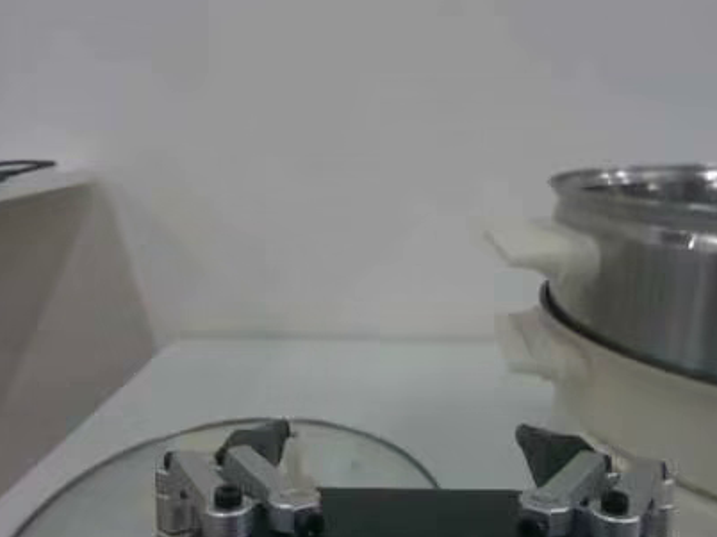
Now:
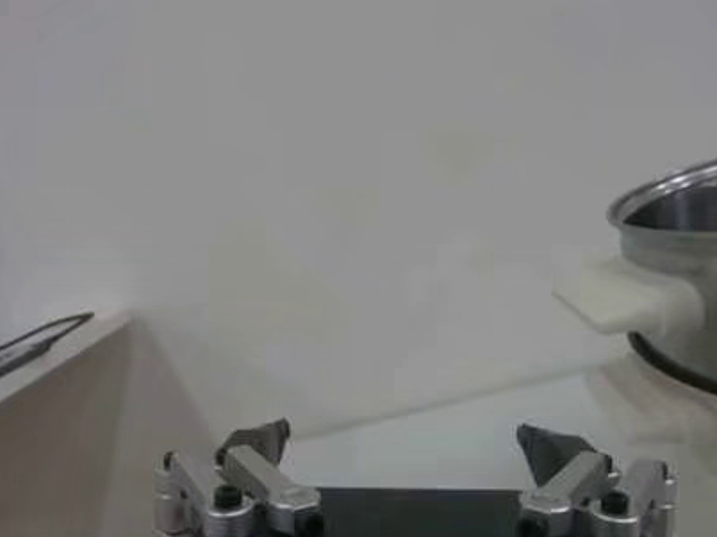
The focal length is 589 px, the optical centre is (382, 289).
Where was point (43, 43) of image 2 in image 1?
out of view
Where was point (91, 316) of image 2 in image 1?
[52, 165]
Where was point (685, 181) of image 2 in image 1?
[626, 177]
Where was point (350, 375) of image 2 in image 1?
[290, 287]
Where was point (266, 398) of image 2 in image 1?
[206, 289]
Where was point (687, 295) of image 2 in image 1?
[589, 249]
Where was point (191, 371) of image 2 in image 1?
[139, 245]
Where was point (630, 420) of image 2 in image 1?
[517, 352]
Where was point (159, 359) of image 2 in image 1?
[111, 225]
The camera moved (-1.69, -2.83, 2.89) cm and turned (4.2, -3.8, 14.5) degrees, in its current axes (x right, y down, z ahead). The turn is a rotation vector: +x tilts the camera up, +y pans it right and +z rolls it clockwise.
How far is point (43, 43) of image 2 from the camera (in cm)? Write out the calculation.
Match in image 1: out of view, so can't triangulate
Estimated depth ≈ 63.2 cm
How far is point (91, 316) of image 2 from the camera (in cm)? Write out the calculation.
Match in image 1: (52, 165)
Lens distortion: small
With the camera's turn undone = (52, 165) rotated by (-4.2, 3.8, -14.5) degrees = (89, 290)
Shift in y = 290 − 316 = -26 px
Pixels from centre = 290 − 289 = 1 px
Depth = (focal length × move down − pixels from centre × move ahead) / shift = (589 × (-2.83) − 1 × 2.89) / (-26) = (-1666.87 − 2.89) / (-26) = -1669.76 / (-26) = 64.2 cm
